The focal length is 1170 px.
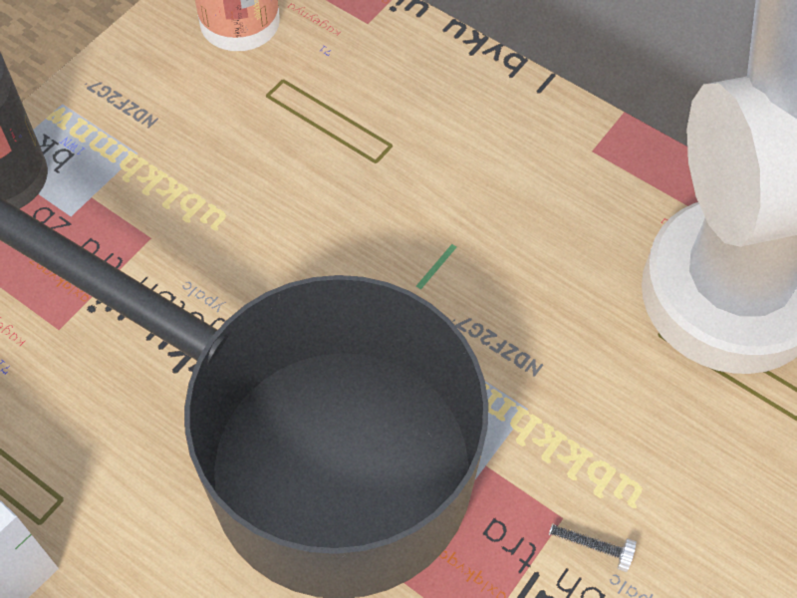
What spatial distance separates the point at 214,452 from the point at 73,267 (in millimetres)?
145

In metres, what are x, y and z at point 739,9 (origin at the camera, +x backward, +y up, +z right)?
(-1.112, 0.274, 0.324)

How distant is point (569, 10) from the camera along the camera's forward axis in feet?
4.126

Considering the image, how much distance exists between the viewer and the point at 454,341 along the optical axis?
687 mm

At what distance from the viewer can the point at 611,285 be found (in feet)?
2.647

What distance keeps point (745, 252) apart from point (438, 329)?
189 millimetres

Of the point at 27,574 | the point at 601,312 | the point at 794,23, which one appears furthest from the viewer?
the point at 601,312

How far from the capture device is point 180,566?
0.706 m

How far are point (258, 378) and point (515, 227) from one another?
0.701 feet

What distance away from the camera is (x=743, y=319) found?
75.5 cm

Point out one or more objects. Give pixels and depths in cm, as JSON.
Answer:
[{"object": "pot", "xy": [313, 417], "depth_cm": 75.1}]

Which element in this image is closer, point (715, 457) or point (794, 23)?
point (794, 23)

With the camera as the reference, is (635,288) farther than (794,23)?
Yes

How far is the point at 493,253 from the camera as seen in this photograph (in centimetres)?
81.9

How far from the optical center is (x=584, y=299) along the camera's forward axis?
2.628ft

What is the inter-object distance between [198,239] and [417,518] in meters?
0.254

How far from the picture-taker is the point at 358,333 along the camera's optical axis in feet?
2.460

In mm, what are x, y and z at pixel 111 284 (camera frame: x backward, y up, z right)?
(-679, 8, -166)
